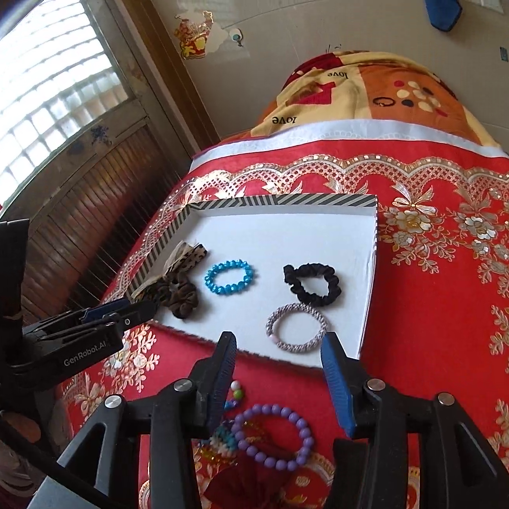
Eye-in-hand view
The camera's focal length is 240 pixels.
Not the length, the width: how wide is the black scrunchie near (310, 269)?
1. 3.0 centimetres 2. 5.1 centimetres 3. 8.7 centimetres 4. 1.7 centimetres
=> 2
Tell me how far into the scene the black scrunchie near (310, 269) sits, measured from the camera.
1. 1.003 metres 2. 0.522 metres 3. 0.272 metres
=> 3
